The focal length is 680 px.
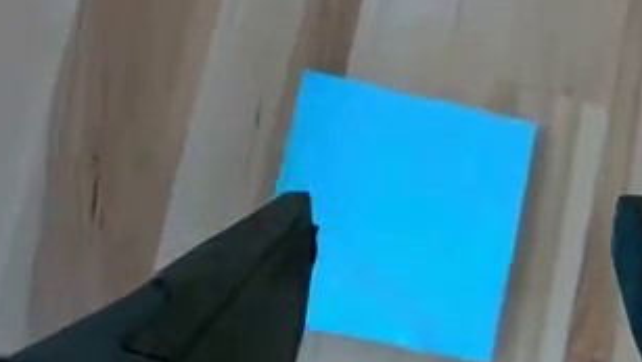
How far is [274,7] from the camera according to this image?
223 millimetres

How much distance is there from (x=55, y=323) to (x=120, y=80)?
78mm

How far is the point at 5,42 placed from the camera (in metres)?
0.23

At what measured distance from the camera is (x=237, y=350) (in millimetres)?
75

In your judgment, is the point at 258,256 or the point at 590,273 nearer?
the point at 258,256

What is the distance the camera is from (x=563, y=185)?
0.712 ft

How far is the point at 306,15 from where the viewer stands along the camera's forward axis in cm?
22.2

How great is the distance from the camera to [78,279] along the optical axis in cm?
22.6

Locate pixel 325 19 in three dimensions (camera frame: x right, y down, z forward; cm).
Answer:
(0.2, -5.3, 22.2)

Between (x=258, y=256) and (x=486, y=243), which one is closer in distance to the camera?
(x=258, y=256)

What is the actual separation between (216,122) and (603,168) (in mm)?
128

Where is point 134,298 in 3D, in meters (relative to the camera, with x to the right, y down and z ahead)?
(-0.019, 0.012, 0.074)

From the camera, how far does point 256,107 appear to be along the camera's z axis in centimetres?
22.3

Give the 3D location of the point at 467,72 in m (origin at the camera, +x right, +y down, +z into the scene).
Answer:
(0.049, -0.036, 0.219)

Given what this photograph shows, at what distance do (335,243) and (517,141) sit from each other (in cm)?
6.6

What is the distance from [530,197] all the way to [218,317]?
16.7 centimetres

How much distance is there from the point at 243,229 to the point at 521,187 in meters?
0.14

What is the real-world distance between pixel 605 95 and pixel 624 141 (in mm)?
17

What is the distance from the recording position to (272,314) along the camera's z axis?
8.6cm

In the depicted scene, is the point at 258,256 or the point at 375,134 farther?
the point at 375,134

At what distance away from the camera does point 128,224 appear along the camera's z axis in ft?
0.74
